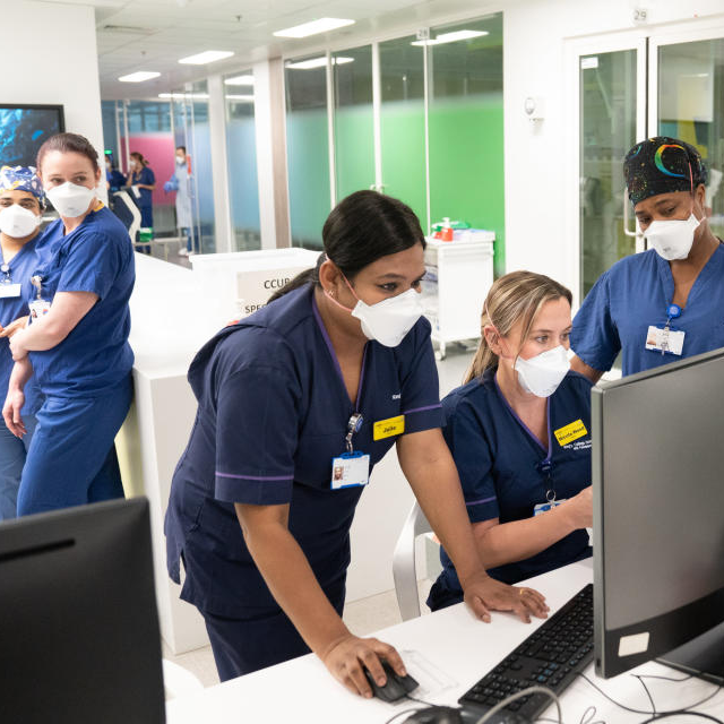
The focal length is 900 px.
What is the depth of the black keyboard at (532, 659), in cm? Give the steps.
Opposite edges: (461, 704), (593, 586)
Real span ≈ 27.5 cm
Span in pixels = √((593 - 461)² + (704 - 586)²) = 177 px
Distance = focal length · real span / span in pixels = 900 · 27.5 / 177 = 139.8 cm
